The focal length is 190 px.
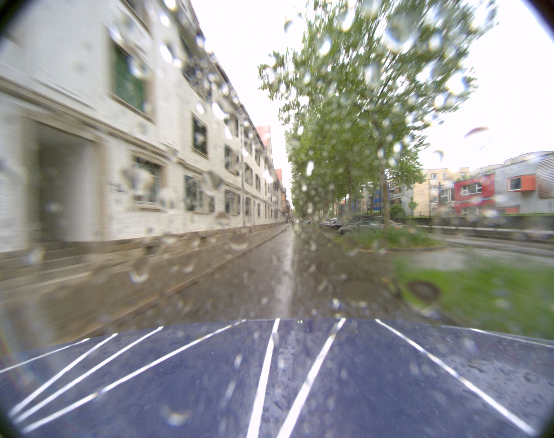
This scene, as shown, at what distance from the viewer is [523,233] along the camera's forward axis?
10589mm

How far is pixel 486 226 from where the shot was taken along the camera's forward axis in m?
12.5

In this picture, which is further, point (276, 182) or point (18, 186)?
point (276, 182)

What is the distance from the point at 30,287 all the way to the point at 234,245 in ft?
25.2

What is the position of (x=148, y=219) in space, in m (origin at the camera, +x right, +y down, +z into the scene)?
(-4.24, -0.06, 6.38)

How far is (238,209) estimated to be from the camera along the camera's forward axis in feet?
47.6

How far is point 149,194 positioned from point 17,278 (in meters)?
4.19

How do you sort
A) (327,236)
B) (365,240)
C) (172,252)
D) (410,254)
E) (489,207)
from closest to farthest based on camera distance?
(172,252) → (410,254) → (365,240) → (327,236) → (489,207)

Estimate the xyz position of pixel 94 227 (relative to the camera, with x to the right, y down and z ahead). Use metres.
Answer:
(-4.56, 0.15, 4.83)

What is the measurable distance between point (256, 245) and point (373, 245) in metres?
5.94

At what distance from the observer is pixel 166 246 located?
23.0 feet

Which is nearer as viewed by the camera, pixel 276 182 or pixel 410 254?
pixel 410 254

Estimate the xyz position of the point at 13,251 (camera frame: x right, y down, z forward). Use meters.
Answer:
(-4.76, 0.54, 3.51)

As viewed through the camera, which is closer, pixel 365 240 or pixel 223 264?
pixel 223 264

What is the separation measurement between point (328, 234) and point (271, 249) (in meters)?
8.41

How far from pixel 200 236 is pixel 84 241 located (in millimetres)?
4644

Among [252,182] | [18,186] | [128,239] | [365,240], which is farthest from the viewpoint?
[252,182]

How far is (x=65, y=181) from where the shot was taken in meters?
4.99

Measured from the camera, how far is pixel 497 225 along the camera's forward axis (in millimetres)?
11829

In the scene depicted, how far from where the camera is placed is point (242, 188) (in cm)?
1577

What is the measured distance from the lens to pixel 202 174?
31.8ft

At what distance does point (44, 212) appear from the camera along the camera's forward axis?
16.9 ft

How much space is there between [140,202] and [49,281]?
9.62ft
